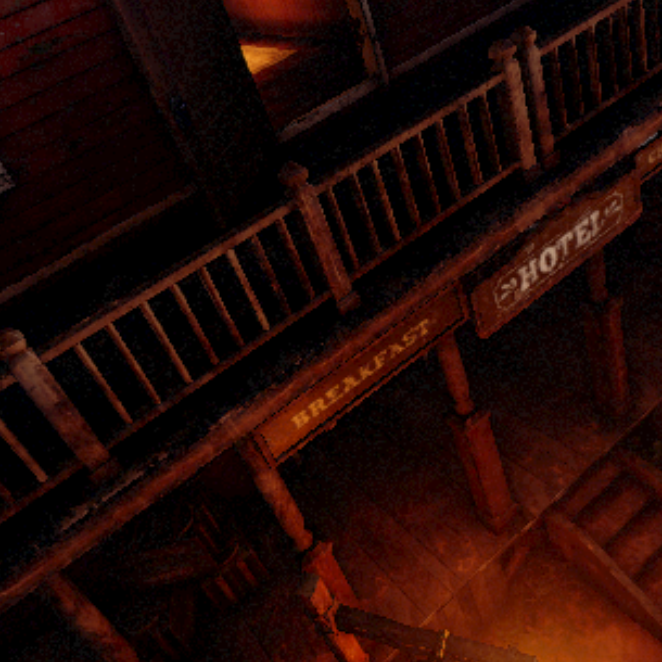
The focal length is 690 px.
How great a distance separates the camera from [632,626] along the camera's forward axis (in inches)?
291

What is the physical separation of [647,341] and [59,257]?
719 centimetres

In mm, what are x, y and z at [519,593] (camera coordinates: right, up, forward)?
(2186, -2992, 8076)

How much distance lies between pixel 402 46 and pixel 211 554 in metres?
6.16

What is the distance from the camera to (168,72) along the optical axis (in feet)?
18.7

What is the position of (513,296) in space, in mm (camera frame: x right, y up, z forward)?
(1500, 297, 5623)

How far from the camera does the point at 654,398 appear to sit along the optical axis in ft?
27.2

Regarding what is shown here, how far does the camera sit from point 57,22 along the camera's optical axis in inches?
237

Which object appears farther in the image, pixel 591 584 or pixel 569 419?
pixel 569 419

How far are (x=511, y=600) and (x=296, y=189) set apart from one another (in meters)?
5.82

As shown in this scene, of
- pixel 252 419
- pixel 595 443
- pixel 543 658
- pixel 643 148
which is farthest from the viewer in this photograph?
pixel 595 443

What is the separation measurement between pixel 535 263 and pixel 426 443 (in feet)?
12.7

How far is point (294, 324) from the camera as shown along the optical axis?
4942 mm

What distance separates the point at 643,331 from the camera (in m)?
9.18

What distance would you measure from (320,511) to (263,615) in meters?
1.38

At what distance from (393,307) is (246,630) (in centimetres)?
462

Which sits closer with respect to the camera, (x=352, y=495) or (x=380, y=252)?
(x=380, y=252)

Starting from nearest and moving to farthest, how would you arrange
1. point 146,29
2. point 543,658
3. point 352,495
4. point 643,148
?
point 146,29 < point 643,148 < point 543,658 < point 352,495

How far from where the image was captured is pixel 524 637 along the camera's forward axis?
7.69 m

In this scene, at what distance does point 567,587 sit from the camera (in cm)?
795

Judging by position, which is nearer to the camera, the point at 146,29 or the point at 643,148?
the point at 146,29

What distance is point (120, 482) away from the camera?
4.24m

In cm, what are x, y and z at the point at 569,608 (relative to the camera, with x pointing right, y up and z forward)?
(265, -304, 776)
